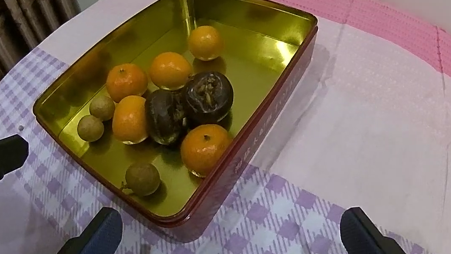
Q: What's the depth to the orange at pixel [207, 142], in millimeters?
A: Close to 174 mm.
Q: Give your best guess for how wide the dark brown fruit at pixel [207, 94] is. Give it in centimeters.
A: Around 3.6 cm across.
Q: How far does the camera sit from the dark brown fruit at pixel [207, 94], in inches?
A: About 7.1 in.
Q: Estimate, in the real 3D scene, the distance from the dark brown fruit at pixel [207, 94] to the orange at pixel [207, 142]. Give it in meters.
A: Around 0.034 m.
